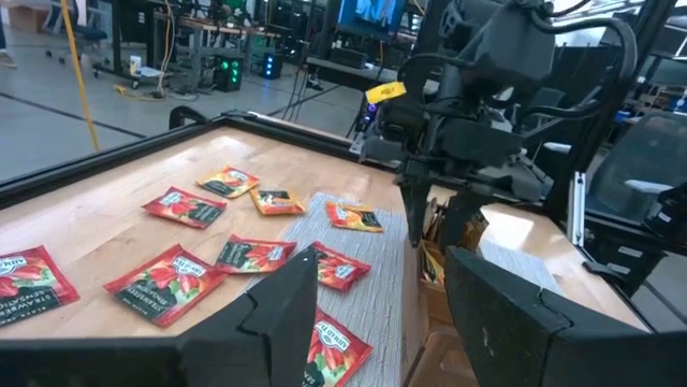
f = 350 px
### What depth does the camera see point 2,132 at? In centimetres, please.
Looks like 196.4 centimetres.

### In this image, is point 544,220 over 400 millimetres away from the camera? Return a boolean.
True

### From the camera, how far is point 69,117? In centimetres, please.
The camera is 236.6 centimetres from point 69,117.

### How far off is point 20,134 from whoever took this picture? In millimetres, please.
About 1999 millimetres.

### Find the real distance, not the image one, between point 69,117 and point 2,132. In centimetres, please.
That's roughly 44.3 centimetres.

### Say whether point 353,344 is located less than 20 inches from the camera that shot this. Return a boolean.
True

